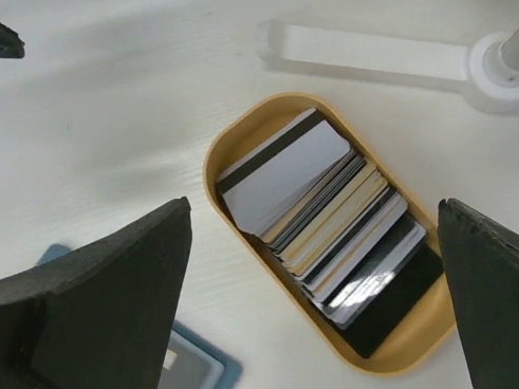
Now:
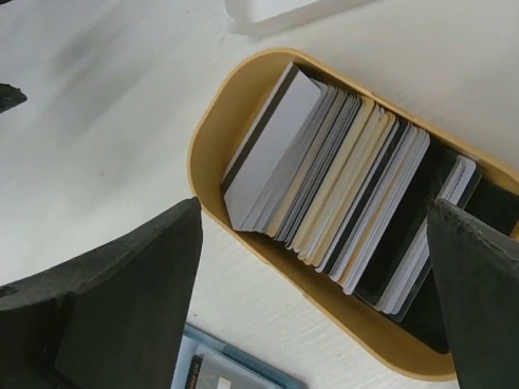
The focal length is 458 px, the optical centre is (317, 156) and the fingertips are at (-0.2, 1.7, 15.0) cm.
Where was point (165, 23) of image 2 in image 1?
[184, 13]
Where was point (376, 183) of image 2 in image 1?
[362, 225]
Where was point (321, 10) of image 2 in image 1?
[338, 72]
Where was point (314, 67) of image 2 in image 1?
[337, 121]
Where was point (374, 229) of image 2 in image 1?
[351, 259]
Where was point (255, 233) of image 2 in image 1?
[253, 235]
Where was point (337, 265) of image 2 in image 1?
[315, 279]
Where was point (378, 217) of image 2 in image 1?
[357, 250]
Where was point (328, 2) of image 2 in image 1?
[348, 70]
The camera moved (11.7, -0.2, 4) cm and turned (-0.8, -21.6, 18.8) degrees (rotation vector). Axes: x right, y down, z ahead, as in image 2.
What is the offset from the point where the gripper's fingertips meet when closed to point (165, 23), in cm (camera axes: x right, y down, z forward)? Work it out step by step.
Same point in image 1: (184, 13)
Lens distortion: small
With the camera's turn undone = (184, 13) rotated by (0.8, 21.6, -18.8) degrees = (319, 34)
Parallax in x = 319 − 165 = 154 px
Pixels from centre = 319 − 317 = 2 px
Depth = (focal length × move right − pixels from centre × move ahead) / parallax = (458 × 11.7 − 2 × 4) / 154 = (5358.6 − 8) / 154 = 5350.6 / 154 = 34.7 cm
Right of the camera = (x − centre x) × depth / focal length = (165 − 317) × 34.7 / 458 = -11.5 cm
Down from the camera = (y − centre y) × depth / focal length = (23 − 156) × 34.7 / 458 = -10.1 cm
Offset = (right, down, depth) − fingertips = (-11.5, -10.1, 34.7) − (-0.2, 1.7, 15.0) = (-11.3, -11.8, 19.7) cm
If I closed now, would that point be between the fingertips? no
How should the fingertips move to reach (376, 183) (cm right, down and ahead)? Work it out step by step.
Same point in image 1: (362, 225)
Lens distortion: small
With the camera's turn undone = (362, 225) rotated by (0.8, 21.6, -18.8) degrees = (572, 176)
Parallax in x = 572 − 376 = 196 px
Pixels from centre = 572 − 317 = 255 px
Depth = (focal length × move right − pixels from centre × move ahead) / parallax = (458 × 11.7 − 255 × 4) / 196 = (5358.6 − 1020) / 196 = 4338.6 / 196 = 22.1 cm
Right of the camera = (x − centre x) × depth / focal length = (376 − 317) × 22.1 / 458 = 2.8 cm
Down from the camera = (y − centre y) × depth / focal length = (183 − 156) × 22.1 / 458 = 1.3 cm
Offset = (right, down, depth) − fingertips = (2.8, 1.3, 22.1) − (-0.2, 1.7, 15.0) = (3.0, -0.4, 7.1) cm
If I closed now, would that point be between the fingertips? no
